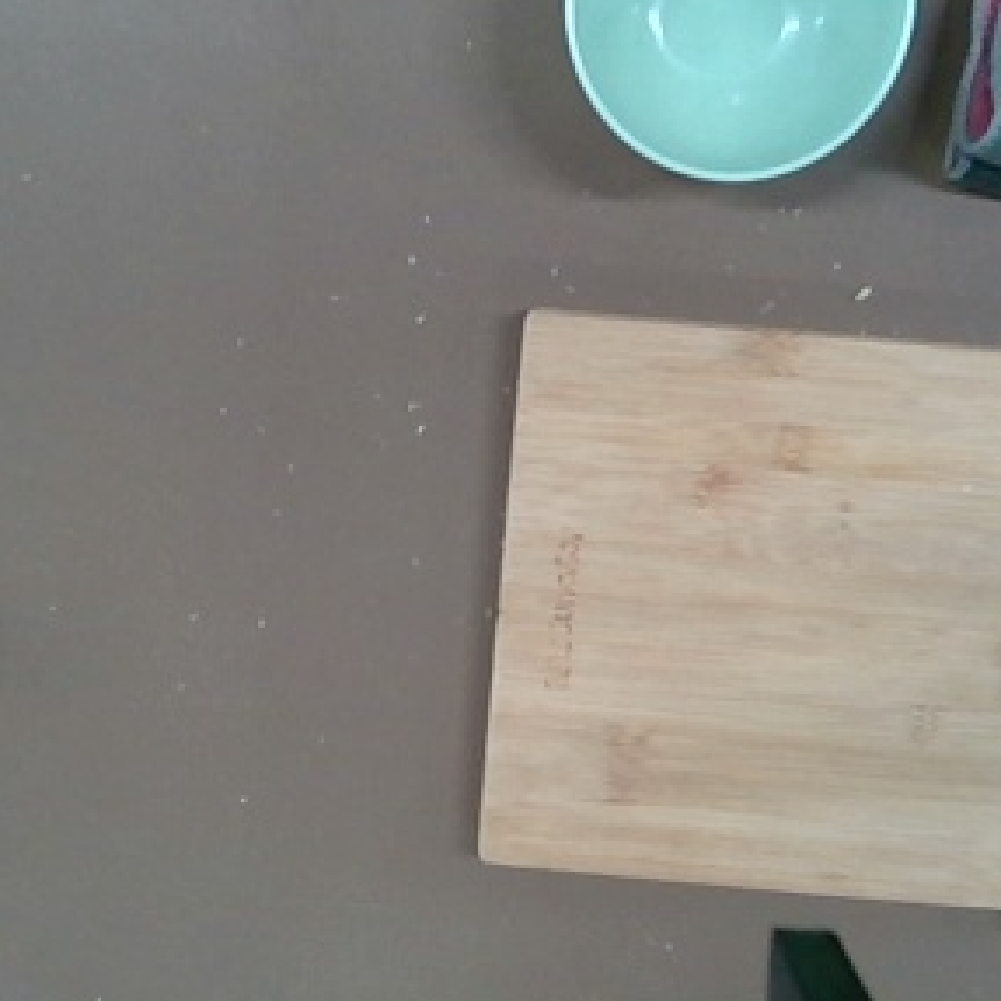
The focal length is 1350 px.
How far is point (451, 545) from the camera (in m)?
0.560
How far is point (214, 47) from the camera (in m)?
0.521
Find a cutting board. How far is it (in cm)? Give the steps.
Position in the image: (793, 570)
Endpoints: (897, 898), (943, 346)
Size in the image = √((943 − 897)² + (898 − 346)²) = 554 px
Actual size ≈ 23.6 cm
Depth = focal length × actual size ÷ size in the image = 1350 × 23.6 ÷ 554 = 57.5 cm
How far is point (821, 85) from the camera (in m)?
0.481
